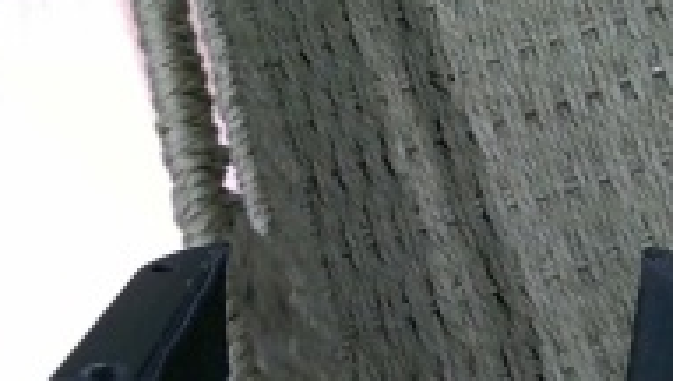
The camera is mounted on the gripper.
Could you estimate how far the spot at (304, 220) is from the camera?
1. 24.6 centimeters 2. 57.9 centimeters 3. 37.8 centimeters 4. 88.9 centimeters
1
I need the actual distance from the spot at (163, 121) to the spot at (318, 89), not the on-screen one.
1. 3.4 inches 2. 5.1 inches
2
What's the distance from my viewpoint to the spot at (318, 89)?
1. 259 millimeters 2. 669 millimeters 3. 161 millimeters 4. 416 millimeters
1
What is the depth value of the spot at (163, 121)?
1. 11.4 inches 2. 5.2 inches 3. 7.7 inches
2
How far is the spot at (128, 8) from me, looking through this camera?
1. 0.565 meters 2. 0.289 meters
2
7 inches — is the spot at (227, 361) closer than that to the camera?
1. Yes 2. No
1
